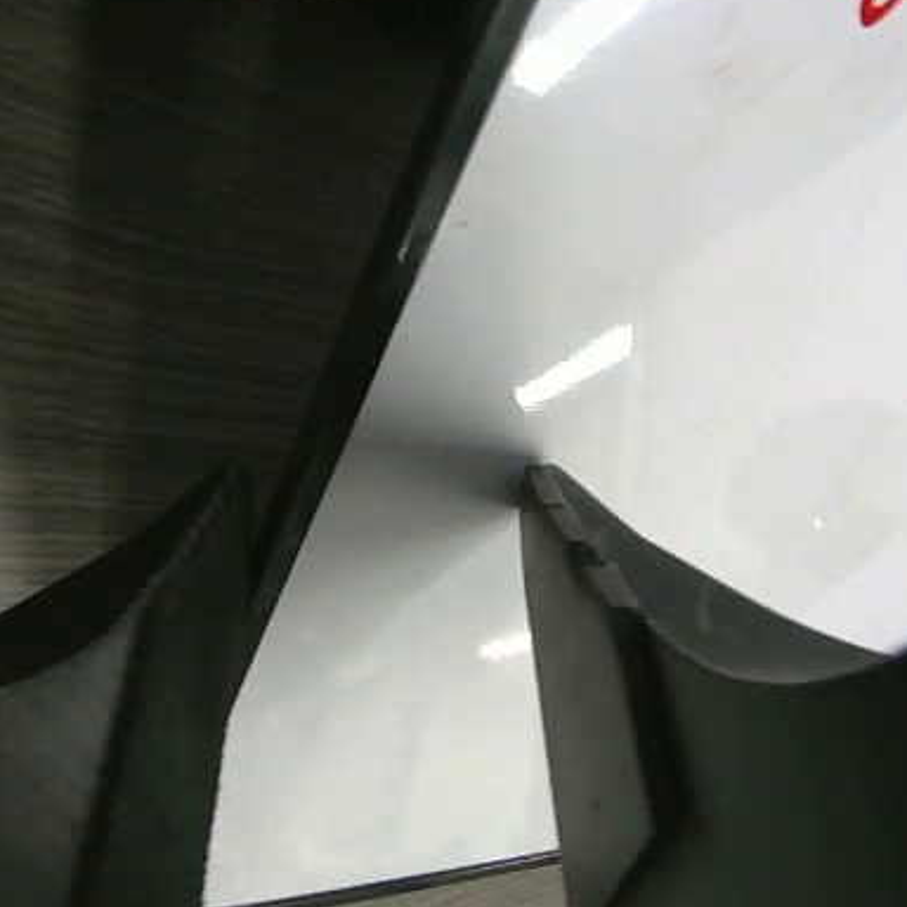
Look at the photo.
Prompt: Does the white board @ (797, 260) lie left or right of the jaws?
Response: right

Prompt: Tell me the along-axis distance from the gripper's tips to the white board @ (797, 260). Measure in mm. Leave out the unit.
Response: 15

